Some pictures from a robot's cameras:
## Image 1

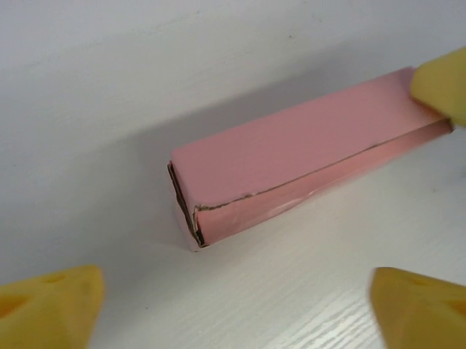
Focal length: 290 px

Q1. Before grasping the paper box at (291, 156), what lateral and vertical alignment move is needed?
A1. 2.7 cm to the right, 1.7 cm up

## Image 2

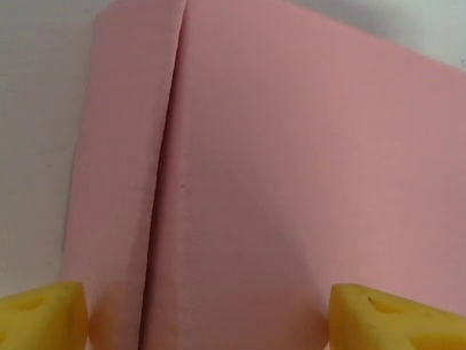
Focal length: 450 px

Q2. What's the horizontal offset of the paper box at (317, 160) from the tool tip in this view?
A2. 2.4 cm to the right

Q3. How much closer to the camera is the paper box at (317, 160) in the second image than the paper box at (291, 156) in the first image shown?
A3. 4.2 cm

